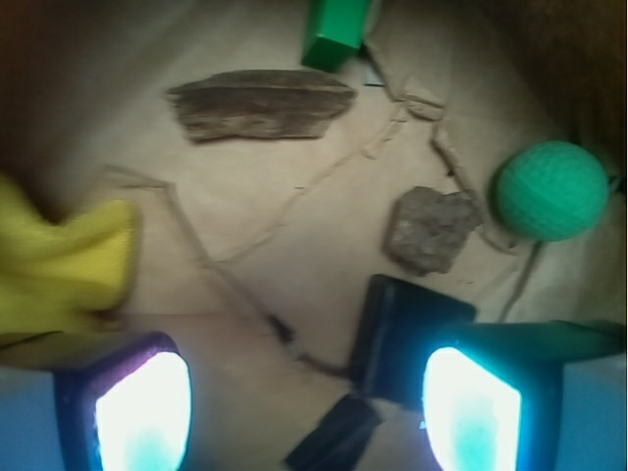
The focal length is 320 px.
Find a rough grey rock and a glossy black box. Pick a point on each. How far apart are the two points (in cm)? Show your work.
Rough grey rock: pixel (429, 228), depth ≈ 12.1 cm
Glossy black box: pixel (398, 329), depth ≈ 12.5 cm
Gap in the image plane ≈ 4.0 cm
Depth gap = 12.5 − 12.1 = 0.4 cm
Total distance = √(gap in the image plane² + depth gap²) = √(4.0² + 0.4²) = 4.0 cm
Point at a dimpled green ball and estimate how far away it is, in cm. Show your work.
Pixel: (549, 190)
Opposite edges: (494, 207), (607, 176)
Size in pixels = √((607 − 494)² + (207 − 176)²) = 117 px
Physical size ≈ 4.1 cm
Depth = focal length × physical size / size in pixels = 320 × 4.1 / 117 = 11.2 cm
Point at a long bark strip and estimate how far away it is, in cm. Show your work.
Pixel: (258, 102)
Opposite edges: (174, 108), (354, 101)
Size in pixels = √((354 − 174)² + (108 − 101)²) = 180 px
Physical size ≈ 6.7 cm
Depth = focal length × physical size / size in pixels = 320 × 6.7 / 180 = 11.9 cm
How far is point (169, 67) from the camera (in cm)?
12.2
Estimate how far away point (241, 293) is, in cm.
13.3
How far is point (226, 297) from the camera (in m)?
0.132
